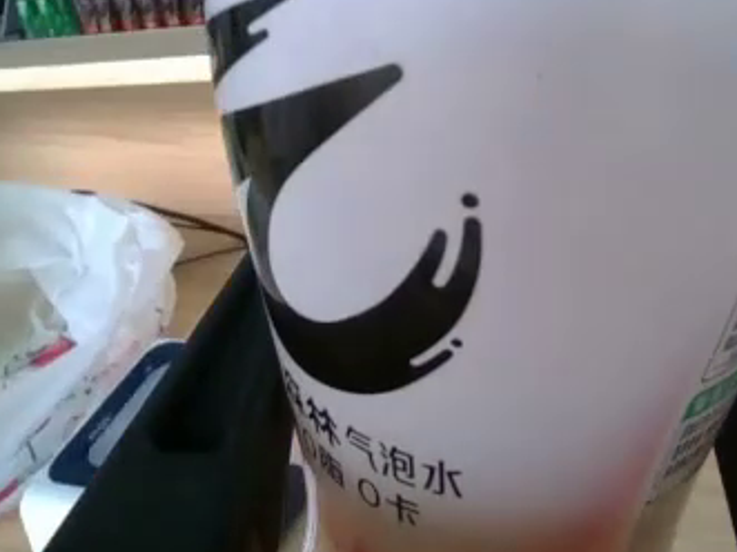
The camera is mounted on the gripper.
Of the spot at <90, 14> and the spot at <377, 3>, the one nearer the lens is the spot at <377, 3>.
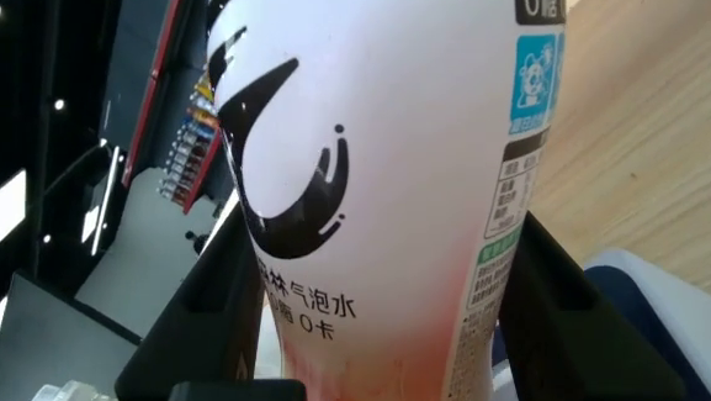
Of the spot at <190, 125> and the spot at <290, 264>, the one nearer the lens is the spot at <290, 264>.
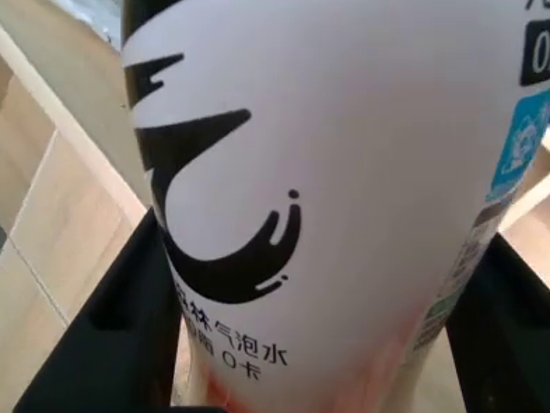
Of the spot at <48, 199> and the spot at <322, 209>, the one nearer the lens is the spot at <322, 209>.
